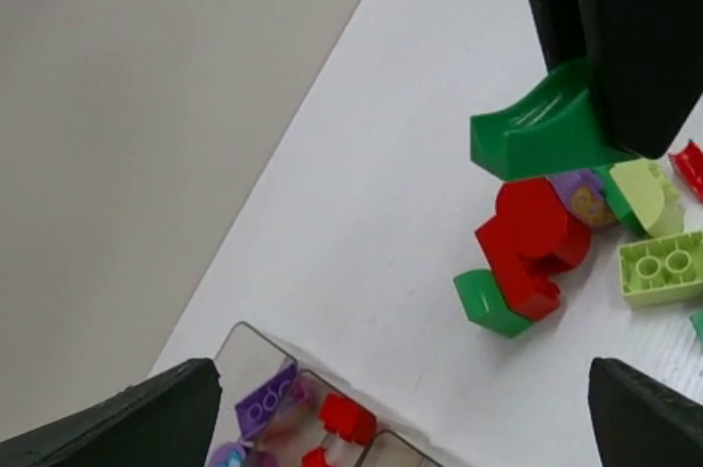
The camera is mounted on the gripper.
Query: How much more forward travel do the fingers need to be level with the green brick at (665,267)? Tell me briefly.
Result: Close to 15.3 cm.
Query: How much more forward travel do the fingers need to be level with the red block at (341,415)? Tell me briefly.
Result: Close to 11.7 cm.
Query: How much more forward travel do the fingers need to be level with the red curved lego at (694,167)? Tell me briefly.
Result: Close to 21.0 cm.
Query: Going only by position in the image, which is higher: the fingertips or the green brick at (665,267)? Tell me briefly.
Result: In the image, the green brick at (665,267) appears higher than the fingertips.
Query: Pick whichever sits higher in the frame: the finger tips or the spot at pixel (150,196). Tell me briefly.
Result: In the frame, the spot at pixel (150,196) appears higher than the finger tips.
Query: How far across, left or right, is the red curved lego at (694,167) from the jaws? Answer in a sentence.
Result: It's 16.6 cm to the right.
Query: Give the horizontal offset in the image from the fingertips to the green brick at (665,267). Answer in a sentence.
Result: I'd say 14.2 cm to the right.
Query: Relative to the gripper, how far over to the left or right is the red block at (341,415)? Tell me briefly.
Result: 4.5 cm to the left, more or less.
